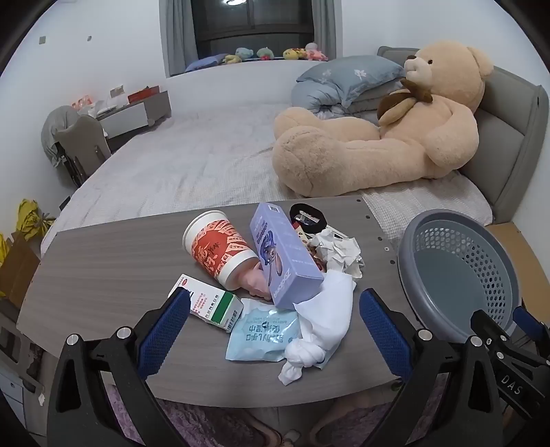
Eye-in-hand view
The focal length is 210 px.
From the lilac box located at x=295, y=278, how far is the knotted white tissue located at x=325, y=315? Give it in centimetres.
4.4cm
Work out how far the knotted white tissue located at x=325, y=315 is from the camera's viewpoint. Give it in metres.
0.171m
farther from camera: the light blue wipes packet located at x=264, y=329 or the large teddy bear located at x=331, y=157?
the large teddy bear
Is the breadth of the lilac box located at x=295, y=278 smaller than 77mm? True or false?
true
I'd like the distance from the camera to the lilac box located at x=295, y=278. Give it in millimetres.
173mm
